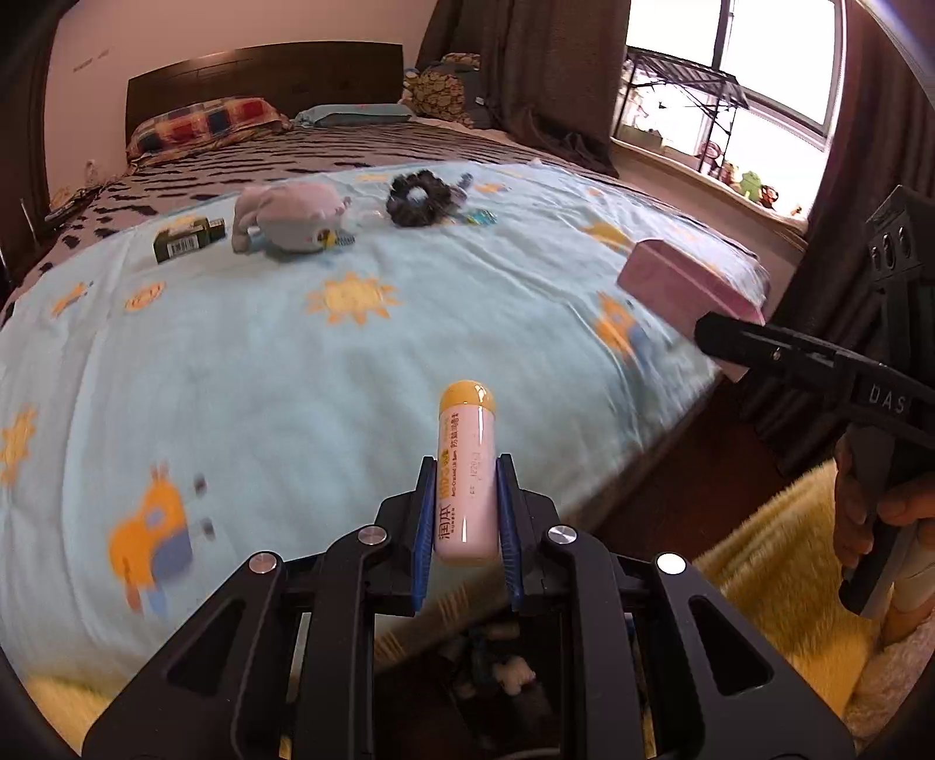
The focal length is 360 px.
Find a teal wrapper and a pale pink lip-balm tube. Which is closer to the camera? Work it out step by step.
Teal wrapper: at (481, 217), depth: about 35.8 cm
Pale pink lip-balm tube: at (466, 467), depth: about 10.8 cm
Depths: 10.8 < 35.8
Closer to the camera: pale pink lip-balm tube
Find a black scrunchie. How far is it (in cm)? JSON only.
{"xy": [421, 197], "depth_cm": 32.3}
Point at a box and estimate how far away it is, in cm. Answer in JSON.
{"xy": [690, 280], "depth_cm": 12.8}
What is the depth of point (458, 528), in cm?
9.4
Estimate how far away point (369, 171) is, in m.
0.506
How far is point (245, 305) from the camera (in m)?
0.206
